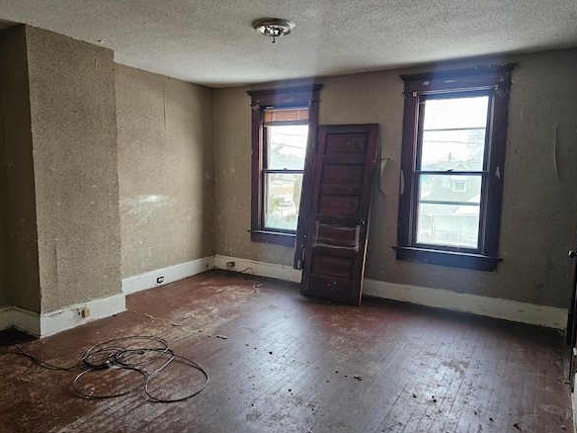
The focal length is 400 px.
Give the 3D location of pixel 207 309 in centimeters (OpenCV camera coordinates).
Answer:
(-83, 96, 410)

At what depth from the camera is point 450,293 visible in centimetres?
418

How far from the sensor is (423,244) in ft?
14.2

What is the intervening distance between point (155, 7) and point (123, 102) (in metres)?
1.86

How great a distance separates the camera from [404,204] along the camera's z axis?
4357 millimetres

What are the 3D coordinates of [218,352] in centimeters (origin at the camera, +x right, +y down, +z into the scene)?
(-56, 108, 317)

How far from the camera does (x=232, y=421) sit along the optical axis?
7.54 ft

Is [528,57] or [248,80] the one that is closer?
[528,57]

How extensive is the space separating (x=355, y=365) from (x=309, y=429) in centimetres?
84

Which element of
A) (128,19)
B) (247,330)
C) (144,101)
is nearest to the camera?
(128,19)

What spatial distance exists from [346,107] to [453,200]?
62.8 inches

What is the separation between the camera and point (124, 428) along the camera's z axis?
7.28 feet

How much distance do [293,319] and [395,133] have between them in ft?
7.46

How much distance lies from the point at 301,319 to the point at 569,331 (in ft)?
7.60

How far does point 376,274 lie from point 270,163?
78.8 inches

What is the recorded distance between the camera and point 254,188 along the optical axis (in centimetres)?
536

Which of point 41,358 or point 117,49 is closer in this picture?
point 41,358

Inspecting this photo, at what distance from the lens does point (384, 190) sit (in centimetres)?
446

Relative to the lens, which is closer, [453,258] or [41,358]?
[41,358]

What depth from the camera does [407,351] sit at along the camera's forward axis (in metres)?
3.22

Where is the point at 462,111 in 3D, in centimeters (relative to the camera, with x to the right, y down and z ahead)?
(177, -107, 406)

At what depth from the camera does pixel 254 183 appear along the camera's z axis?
17.6 feet

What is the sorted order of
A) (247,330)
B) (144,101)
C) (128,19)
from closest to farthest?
(128,19), (247,330), (144,101)
